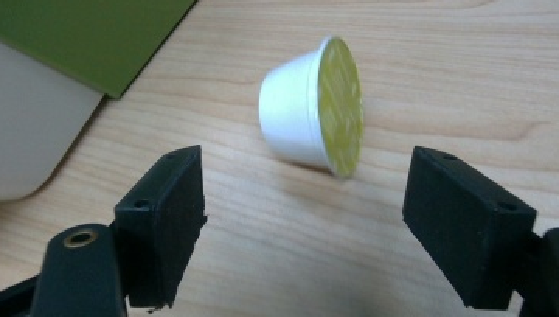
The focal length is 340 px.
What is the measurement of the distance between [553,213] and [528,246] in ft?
0.246

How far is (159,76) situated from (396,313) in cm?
17.1

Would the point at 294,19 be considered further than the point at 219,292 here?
Yes

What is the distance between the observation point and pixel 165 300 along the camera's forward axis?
0.072 m

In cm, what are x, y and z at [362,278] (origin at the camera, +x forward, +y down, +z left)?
(11.9, 4.2, -2.9)

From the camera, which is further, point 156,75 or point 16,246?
point 156,75

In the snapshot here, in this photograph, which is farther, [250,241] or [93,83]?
[93,83]

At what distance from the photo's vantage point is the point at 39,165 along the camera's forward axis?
15.4cm

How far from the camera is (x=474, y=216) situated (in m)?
0.072

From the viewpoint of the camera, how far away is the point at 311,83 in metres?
0.113

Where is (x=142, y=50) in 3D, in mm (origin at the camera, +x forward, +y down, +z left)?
(197, -64, 82)

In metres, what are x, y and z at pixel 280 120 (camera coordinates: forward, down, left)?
(0.125, -0.014, 0.000)

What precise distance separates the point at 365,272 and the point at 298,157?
49mm

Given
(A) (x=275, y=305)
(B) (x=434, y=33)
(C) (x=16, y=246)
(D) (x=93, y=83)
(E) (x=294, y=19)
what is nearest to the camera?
(A) (x=275, y=305)

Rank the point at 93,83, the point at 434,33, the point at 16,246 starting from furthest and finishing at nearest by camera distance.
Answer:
the point at 434,33 → the point at 93,83 → the point at 16,246

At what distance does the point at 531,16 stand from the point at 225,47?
174 mm

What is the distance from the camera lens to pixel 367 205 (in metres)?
0.135

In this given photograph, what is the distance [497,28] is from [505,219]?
0.163 meters

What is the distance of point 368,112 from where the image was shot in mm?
162

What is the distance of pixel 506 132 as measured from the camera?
0.147m

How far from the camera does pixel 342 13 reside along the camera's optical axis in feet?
0.695

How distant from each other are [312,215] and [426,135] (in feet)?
0.207

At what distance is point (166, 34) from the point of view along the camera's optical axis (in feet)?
0.707
